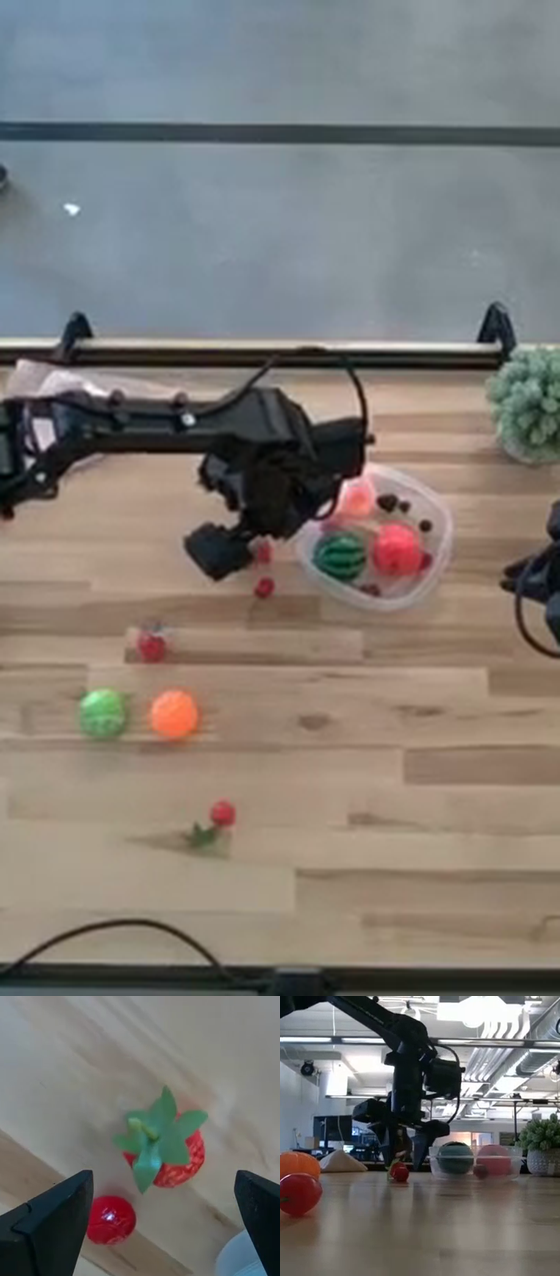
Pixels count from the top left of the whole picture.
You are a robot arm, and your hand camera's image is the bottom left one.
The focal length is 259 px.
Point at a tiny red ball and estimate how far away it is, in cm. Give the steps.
Position in the image: (110, 1218)
Endpoints: (107, 1244), (117, 1196)
Size in pixels = √((117 − 107)² + (1244 − 1196)²) = 49 px
Actual size ≈ 2.4 cm
Depth = focal length × actual size / size in pixels = 259 × 2.4 / 49 = 12.7 cm
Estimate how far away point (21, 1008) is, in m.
0.103
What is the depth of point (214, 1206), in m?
0.135
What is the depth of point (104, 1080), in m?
0.113
